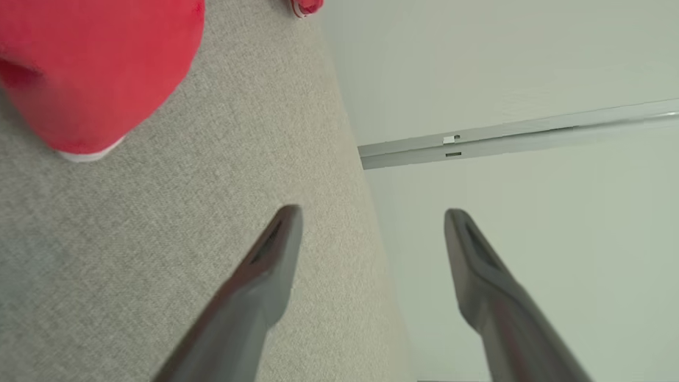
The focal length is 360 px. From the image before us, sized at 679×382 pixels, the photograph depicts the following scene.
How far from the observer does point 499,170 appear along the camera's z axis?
2.496 ft

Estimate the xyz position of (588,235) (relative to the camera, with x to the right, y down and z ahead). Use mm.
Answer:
(584, 103, 801)

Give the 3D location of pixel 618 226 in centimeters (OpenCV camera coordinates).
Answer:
(63.4, 8.0, 77.0)

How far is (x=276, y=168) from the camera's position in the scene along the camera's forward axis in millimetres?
216

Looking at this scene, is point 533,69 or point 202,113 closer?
point 202,113

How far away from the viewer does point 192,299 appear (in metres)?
0.151

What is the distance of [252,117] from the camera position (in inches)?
7.79

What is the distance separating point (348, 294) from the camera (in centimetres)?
31.8

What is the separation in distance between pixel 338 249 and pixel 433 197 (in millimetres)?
578

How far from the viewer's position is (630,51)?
57.3 centimetres

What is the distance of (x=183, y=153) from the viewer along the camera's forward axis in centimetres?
15.0

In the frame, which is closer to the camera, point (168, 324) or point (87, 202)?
point (87, 202)

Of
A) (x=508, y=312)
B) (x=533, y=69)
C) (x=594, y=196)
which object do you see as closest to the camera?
(x=508, y=312)

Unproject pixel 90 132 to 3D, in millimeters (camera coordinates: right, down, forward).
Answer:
(-77, -18, 114)

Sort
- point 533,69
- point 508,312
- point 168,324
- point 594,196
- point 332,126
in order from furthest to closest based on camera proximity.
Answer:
point 594,196
point 533,69
point 332,126
point 168,324
point 508,312

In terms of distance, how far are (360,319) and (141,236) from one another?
259 millimetres

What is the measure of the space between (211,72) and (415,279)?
93.1 cm

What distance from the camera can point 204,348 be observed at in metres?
0.065

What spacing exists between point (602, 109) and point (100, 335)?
79.4 cm

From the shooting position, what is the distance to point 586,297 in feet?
2.974

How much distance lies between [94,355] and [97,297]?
0.019 m

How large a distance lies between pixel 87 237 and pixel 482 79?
67.8cm

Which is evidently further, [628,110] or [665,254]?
[665,254]
